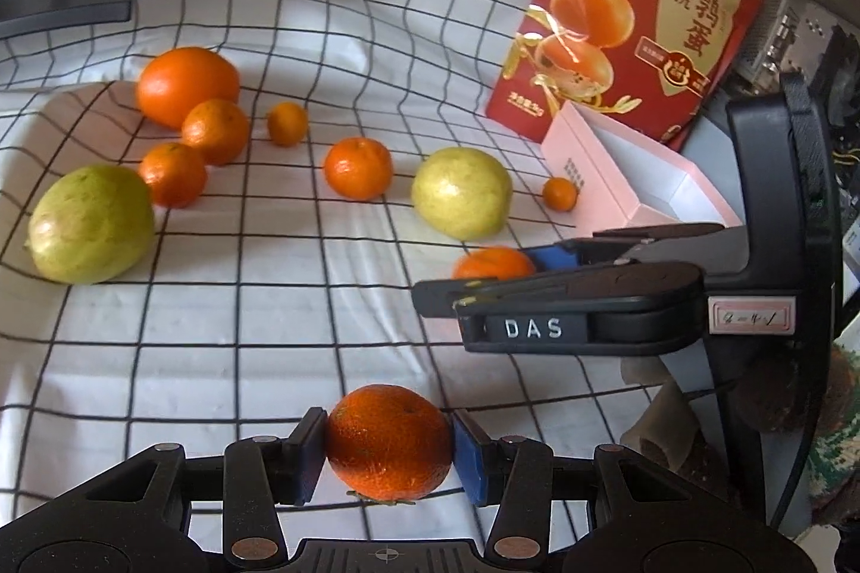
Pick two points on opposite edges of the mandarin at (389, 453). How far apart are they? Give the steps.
Real span: about 3.7 cm
Edge pixels: (389, 384), (389, 502)
Apparent span = 502 - 384 = 118 px
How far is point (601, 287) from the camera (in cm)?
13.1
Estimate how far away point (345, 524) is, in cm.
15.8
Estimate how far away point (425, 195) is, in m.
0.264
